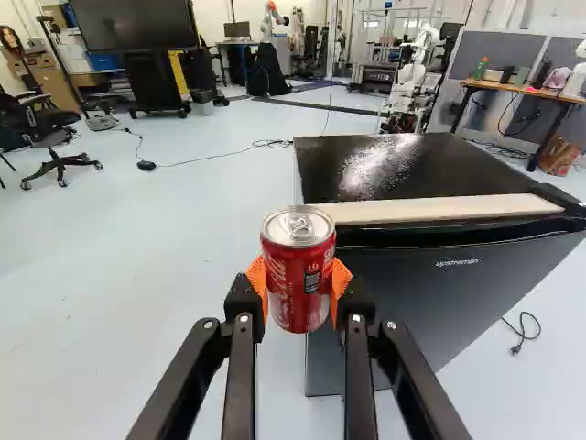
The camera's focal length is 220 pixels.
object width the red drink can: 52 mm.
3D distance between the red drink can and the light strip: 303 mm.
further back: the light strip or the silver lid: The light strip.
